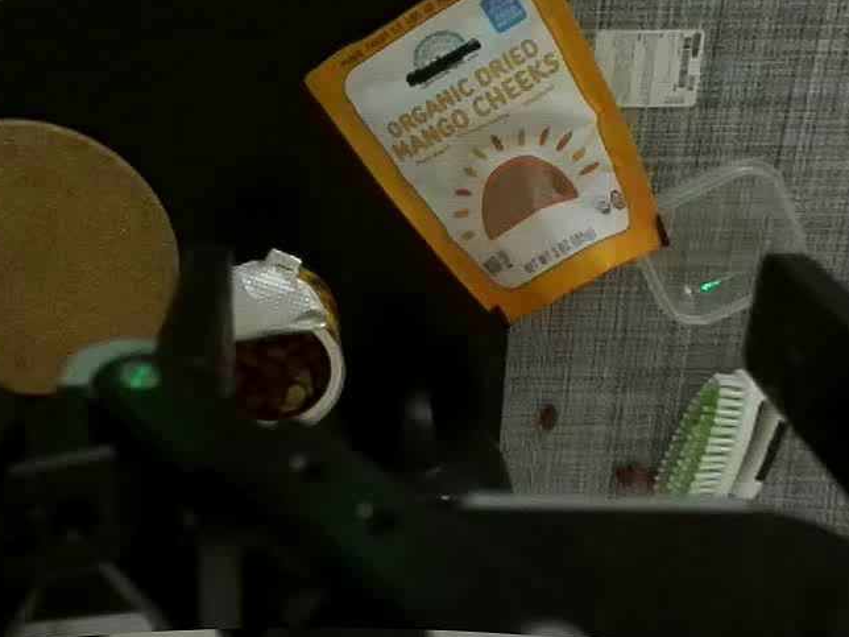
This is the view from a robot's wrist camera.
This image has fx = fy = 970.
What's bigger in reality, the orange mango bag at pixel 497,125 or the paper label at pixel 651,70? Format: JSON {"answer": "orange mango bag"}
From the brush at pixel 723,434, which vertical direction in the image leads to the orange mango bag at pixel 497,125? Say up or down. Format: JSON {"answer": "up"}
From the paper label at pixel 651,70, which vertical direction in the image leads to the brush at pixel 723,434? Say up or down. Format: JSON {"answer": "down"}
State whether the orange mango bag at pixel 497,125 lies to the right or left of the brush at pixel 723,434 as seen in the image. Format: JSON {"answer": "left"}
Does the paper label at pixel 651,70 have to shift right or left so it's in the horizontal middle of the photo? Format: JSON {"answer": "left"}
